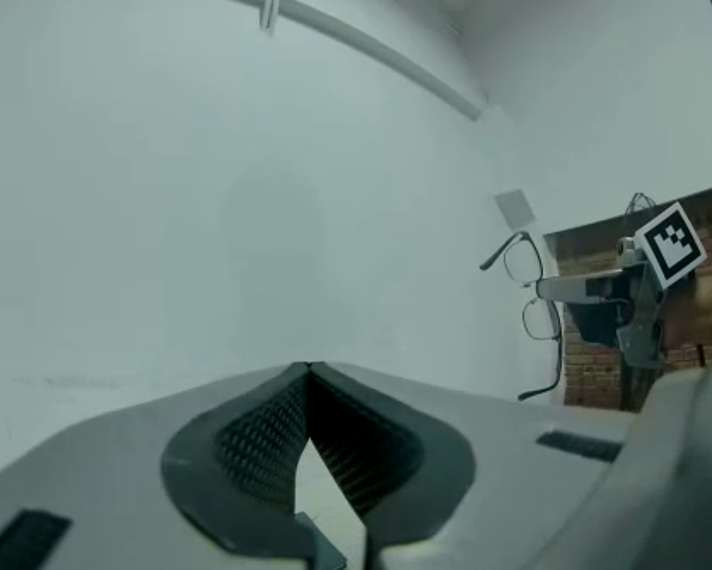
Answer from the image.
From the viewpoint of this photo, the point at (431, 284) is 846 mm away.
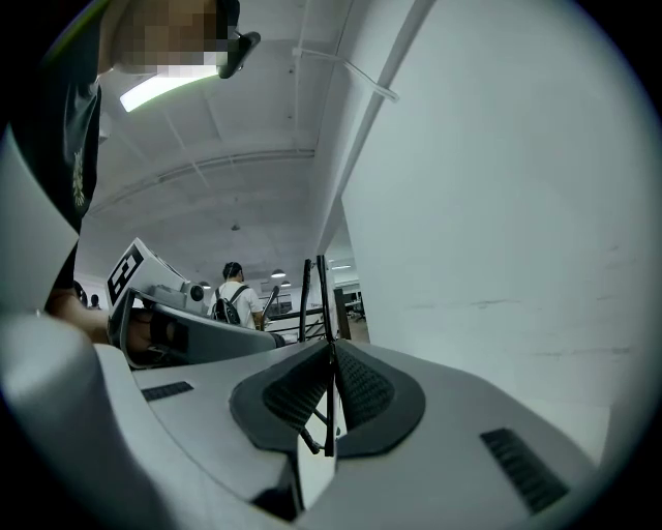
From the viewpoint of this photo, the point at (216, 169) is 2024 mm away.
